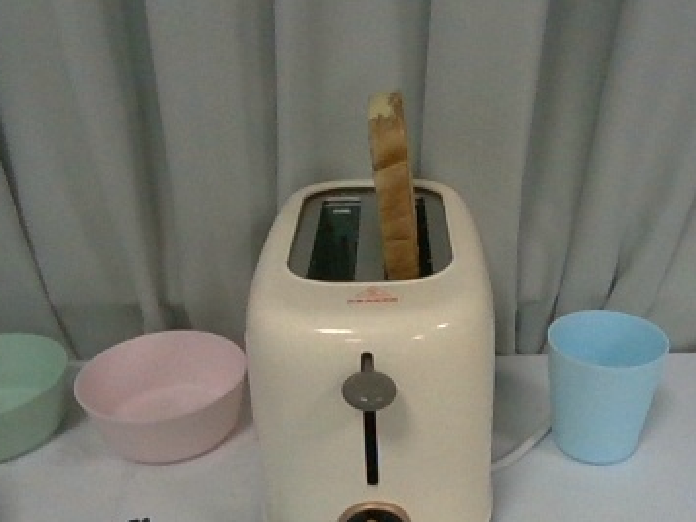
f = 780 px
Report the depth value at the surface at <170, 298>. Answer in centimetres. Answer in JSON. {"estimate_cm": 59.7}
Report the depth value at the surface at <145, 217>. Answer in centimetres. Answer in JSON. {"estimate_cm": 55.8}
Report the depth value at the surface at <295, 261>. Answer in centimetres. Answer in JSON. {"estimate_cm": 42.2}
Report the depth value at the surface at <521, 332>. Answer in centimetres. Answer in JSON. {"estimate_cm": 60.4}
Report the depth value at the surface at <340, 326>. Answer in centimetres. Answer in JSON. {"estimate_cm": 36.4}
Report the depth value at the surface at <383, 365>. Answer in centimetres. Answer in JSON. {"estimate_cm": 36.2}
